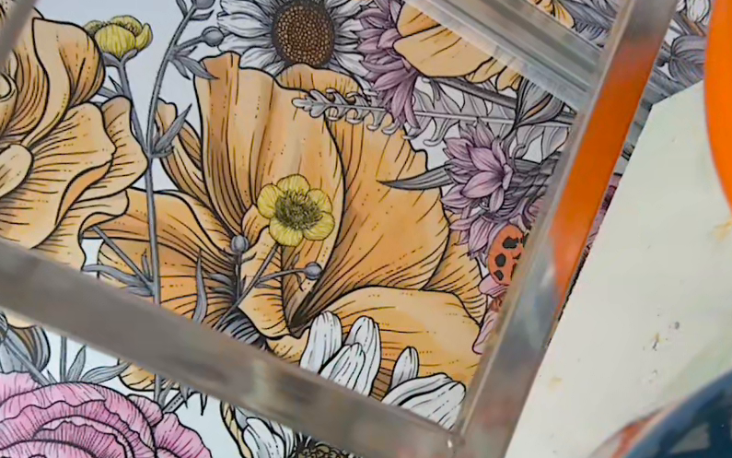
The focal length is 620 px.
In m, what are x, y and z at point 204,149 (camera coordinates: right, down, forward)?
(-0.128, -0.056, 0.592)

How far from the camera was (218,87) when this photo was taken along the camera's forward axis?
594 millimetres

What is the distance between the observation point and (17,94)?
0.590 meters

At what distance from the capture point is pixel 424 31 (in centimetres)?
60.0

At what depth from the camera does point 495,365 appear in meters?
0.144

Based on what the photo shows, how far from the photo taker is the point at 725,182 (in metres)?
0.113

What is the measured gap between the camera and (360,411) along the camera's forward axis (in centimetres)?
13.8

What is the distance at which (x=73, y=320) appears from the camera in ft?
0.458

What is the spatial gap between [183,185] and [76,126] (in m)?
0.088

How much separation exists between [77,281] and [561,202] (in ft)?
0.352

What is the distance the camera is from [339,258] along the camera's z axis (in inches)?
23.26

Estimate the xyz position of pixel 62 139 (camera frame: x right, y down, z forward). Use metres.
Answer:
(-0.235, -0.060, 0.589)

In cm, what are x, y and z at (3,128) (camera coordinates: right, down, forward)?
(-27.5, -6.6, 58.8)

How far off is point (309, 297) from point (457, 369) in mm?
152

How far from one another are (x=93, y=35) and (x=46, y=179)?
116mm

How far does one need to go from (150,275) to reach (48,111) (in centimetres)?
14.2

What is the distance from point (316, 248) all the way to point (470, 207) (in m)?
0.147

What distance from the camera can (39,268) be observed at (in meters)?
0.139
